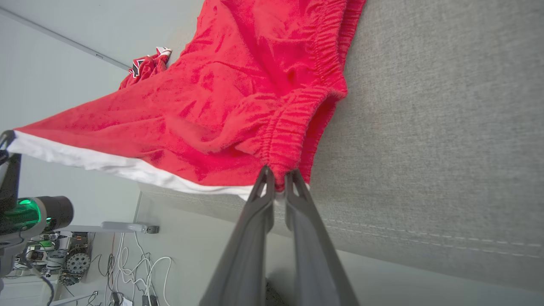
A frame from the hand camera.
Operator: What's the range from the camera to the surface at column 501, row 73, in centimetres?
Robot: around 9.5 centimetres
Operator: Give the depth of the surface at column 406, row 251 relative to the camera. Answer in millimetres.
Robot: around 143 millimetres
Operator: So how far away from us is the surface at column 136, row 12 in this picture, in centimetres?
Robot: around 83.3 centimetres
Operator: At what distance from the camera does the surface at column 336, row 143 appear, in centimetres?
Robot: around 15.6 centimetres
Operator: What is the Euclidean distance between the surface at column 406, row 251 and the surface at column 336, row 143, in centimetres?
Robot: around 8.8 centimetres
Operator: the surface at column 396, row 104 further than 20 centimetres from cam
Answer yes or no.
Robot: no
